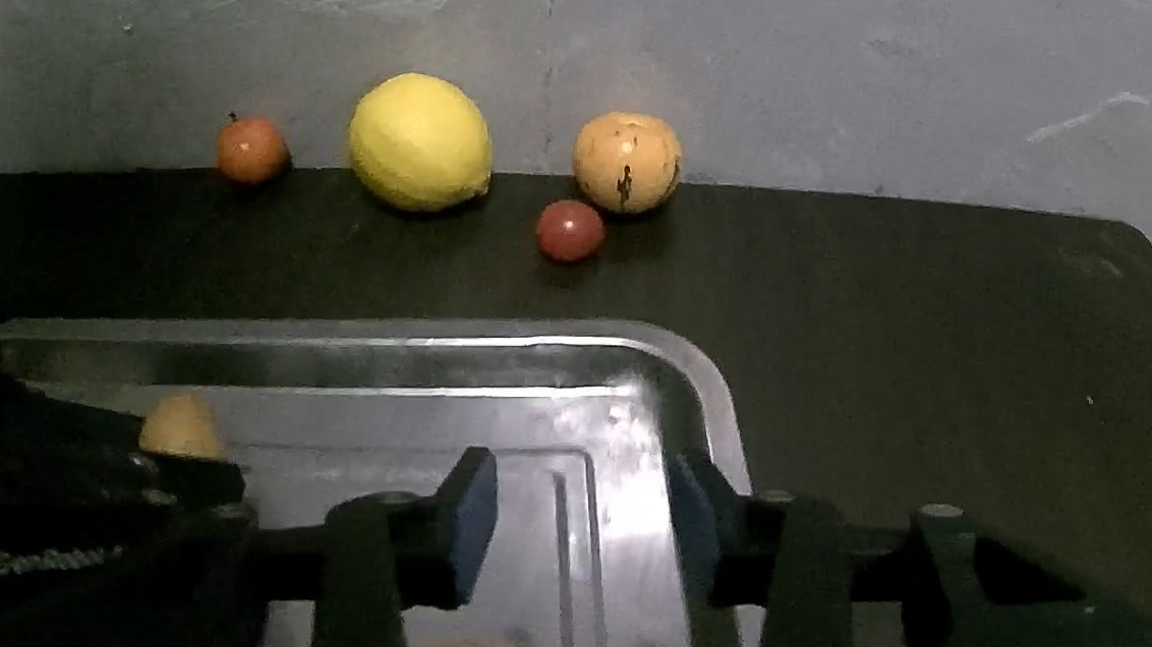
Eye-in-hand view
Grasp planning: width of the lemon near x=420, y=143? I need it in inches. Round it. 2 inches
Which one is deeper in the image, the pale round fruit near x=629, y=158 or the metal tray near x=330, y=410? The pale round fruit
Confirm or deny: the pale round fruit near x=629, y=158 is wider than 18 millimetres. Yes
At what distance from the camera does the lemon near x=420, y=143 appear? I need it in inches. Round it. 11 inches
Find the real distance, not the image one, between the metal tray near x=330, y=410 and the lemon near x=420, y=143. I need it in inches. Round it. 4 inches
